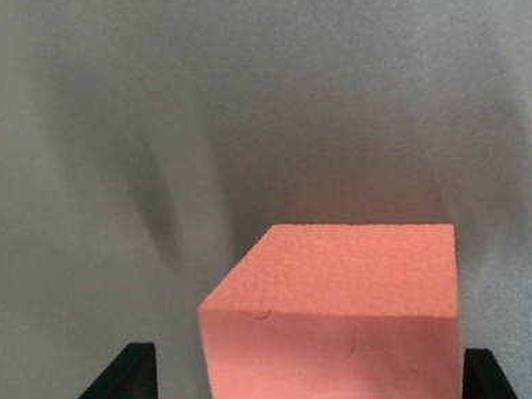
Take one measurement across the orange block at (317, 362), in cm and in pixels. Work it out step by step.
Physical size ≈ 5.8 cm
Endpoints: (207, 365), (459, 360)
Apparent size = √((459 − 207)² + (365 − 360)²) = 252 px
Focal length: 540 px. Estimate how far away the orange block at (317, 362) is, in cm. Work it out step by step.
Distance = focal length × physical size ÷ apparent size = 540 × 5.8 ÷ 252 = 12.4 cm
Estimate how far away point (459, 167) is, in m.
0.165
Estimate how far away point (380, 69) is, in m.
0.163
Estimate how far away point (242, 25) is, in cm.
16.7
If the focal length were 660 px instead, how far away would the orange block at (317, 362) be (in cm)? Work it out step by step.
Distance = focal length × physical size ÷ apparent size = 660 × 5.8 ÷ 252 = 15.2 cm
